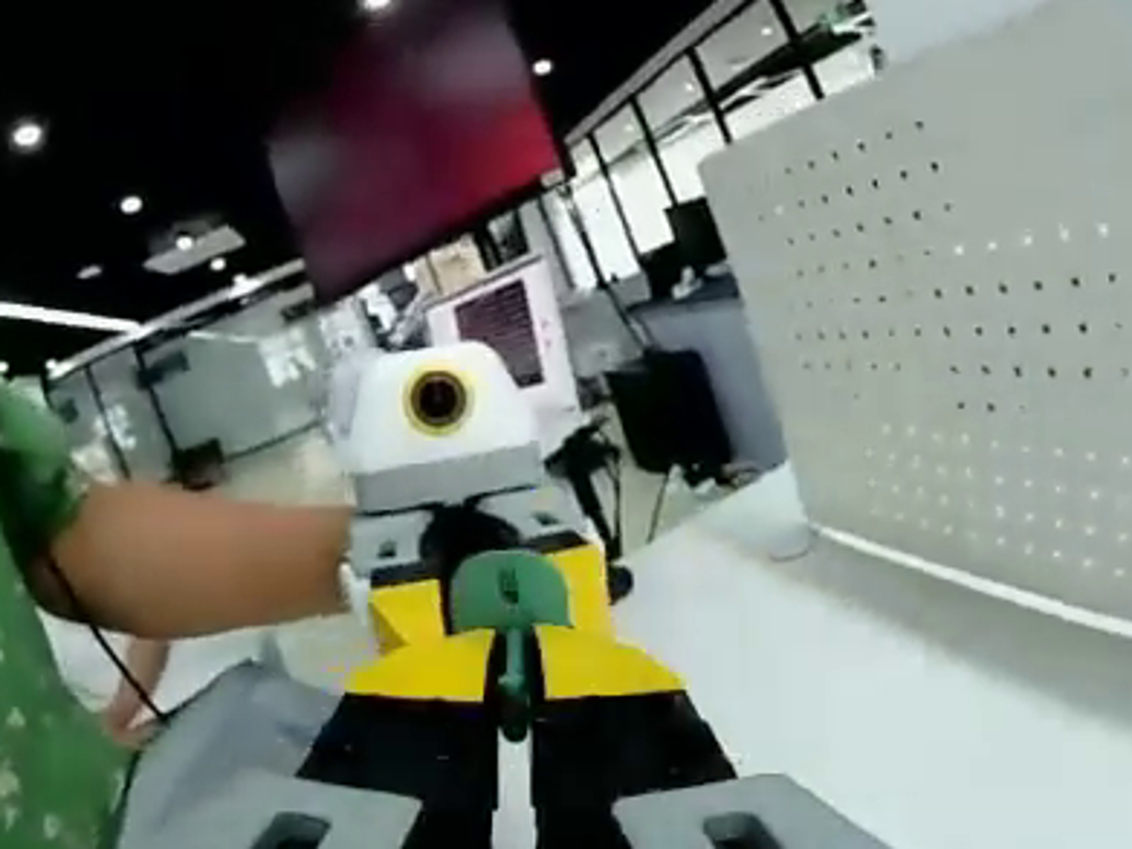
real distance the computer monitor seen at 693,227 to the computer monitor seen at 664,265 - 9.5 inches.
